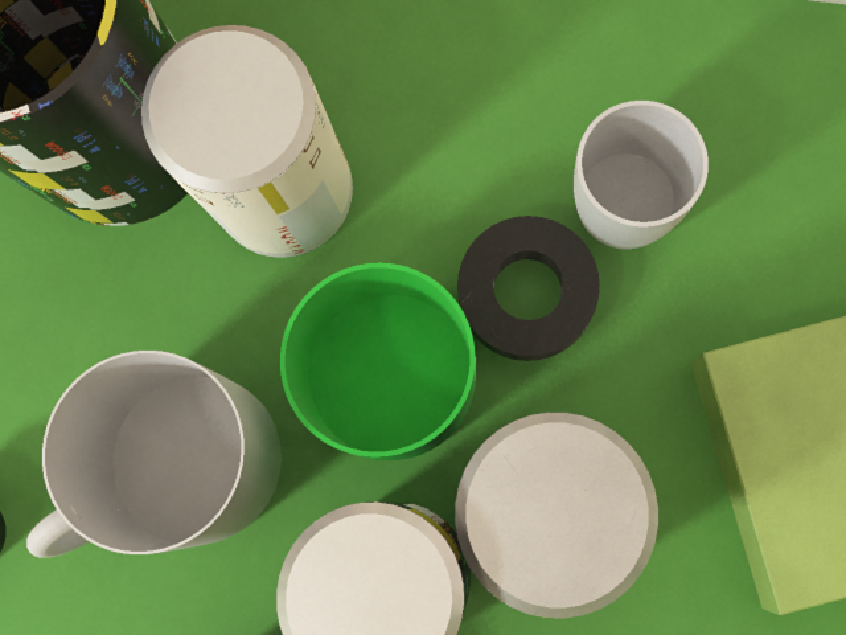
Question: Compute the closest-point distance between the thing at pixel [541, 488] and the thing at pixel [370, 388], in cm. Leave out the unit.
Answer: 1.7

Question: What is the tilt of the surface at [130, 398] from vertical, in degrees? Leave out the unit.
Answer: 2

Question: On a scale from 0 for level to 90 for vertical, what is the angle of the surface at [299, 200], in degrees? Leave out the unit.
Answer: 90

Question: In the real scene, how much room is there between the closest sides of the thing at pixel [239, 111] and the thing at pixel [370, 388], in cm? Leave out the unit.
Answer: 2.9

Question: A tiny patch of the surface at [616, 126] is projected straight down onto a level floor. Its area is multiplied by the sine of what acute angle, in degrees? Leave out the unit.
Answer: 2

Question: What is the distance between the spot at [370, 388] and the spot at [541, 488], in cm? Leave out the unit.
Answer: 13.8

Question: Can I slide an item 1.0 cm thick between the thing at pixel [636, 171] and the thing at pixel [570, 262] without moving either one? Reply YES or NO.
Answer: NO

